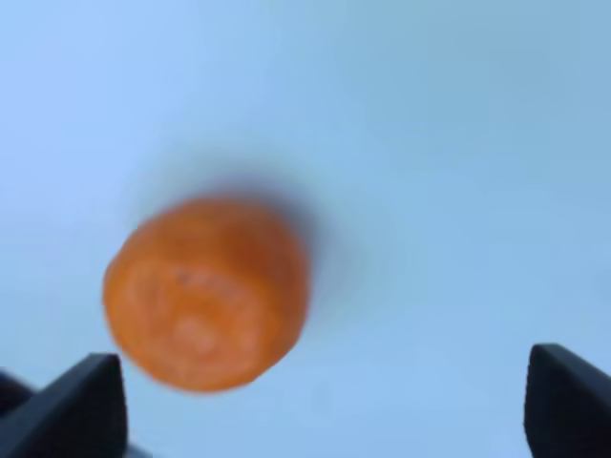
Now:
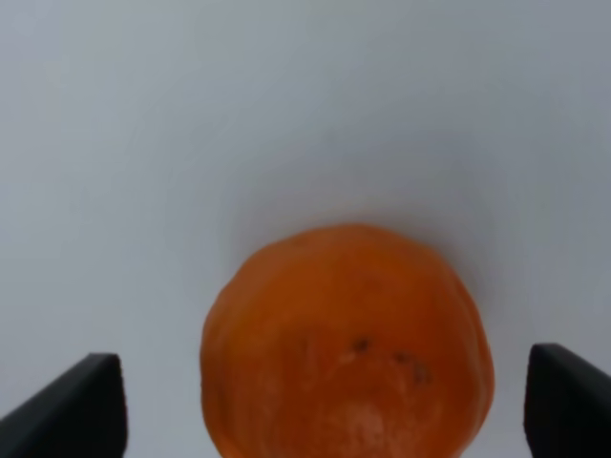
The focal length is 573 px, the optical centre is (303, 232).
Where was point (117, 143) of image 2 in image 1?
[17, 154]
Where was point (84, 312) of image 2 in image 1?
[37, 280]
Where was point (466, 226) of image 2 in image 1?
[290, 161]
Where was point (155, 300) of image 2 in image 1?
[83, 261]
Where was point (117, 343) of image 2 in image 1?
[68, 297]
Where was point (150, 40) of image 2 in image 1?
[13, 75]
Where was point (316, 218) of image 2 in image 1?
[177, 178]
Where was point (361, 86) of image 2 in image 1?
[175, 72]
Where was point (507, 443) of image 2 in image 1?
[377, 317]
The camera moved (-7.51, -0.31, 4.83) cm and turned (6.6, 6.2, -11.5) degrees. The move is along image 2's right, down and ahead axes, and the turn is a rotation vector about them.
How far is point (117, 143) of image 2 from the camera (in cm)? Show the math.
In image 1: (17, 154)
Lens distortion: small
Corrected for the turn = (17, 154) rotated by (-6.6, -6.2, 11.5) degrees = (-43, 153)
Parallax in x = -43 - 117 = -160 px
Pixels from centre = -43 - 303 = -346 px
Depth = (focal length * move right - pixels from centre * move ahead) / parallax = (573 * (-7.51) - (-346) * 4.83) / (-160) = (-4303.23 - (-1671.18)) / (-160) = -2632.05 / (-160) = 16.5 cm
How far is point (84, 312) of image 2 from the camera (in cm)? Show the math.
In image 1: (37, 280)
Lens distortion: small
Corrected for the turn = (37, 280) rotated by (-6.6, -6.2, 11.5) degrees = (-58, 287)
Parallax in x = -58 - 84 = -142 px
Pixels from centre = -58 - 303 = -361 px
Depth = (focal length * move right - pixels from centre * move ahead) / parallax = (573 * (-7.51) - (-361) * 4.83) / (-142) = (-4303.23 - (-1743.63)) / (-142) = -2559.6 / (-142) = 18.0 cm
